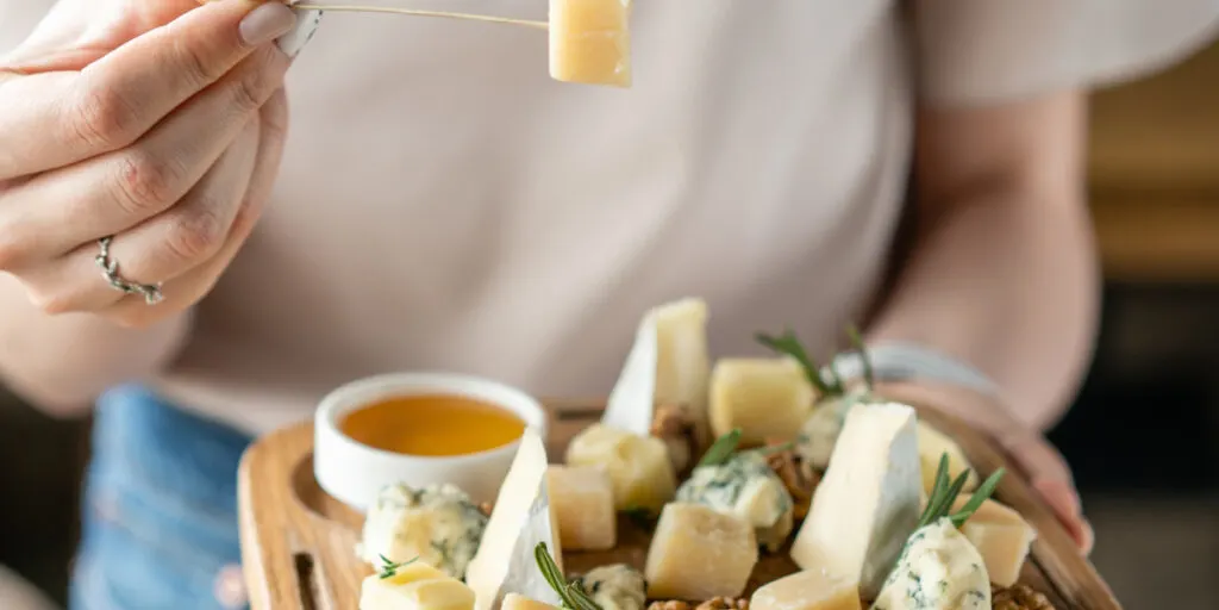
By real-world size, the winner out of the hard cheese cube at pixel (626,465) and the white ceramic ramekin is the white ceramic ramekin.
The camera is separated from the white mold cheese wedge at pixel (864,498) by four hundred seventy-two millimetres.
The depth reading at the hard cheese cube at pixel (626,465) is five hundred thirteen millimetres.
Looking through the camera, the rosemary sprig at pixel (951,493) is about four hundred seventy-three millimetres away.
